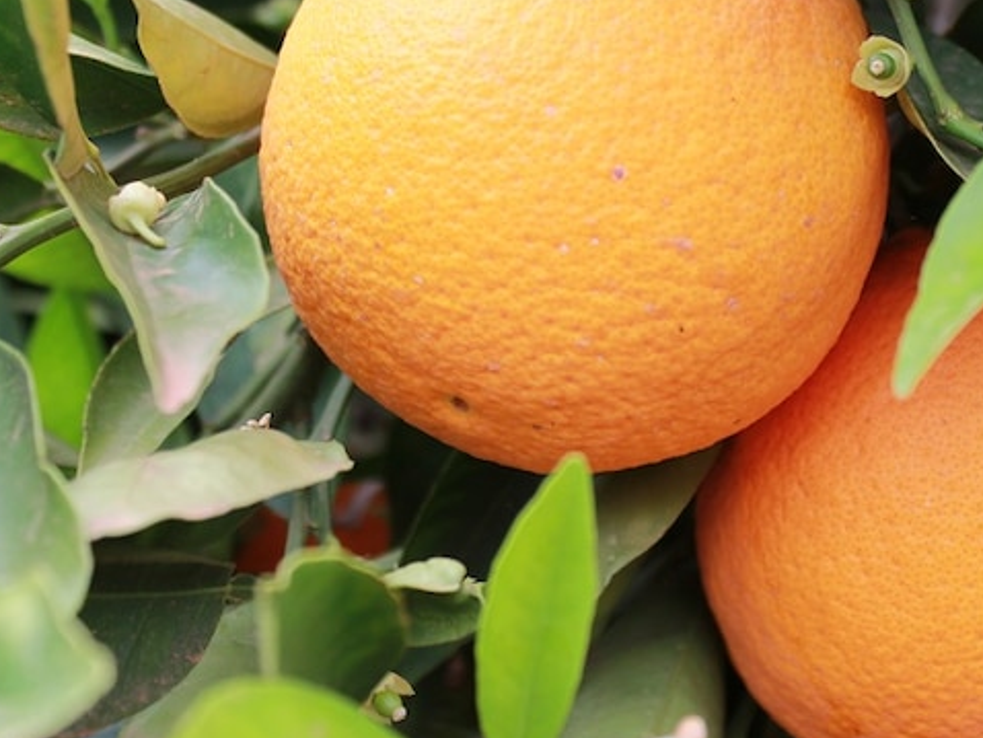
Measured from the camera, the orange @ column 574, row 157 is 30.7 centimetres away.
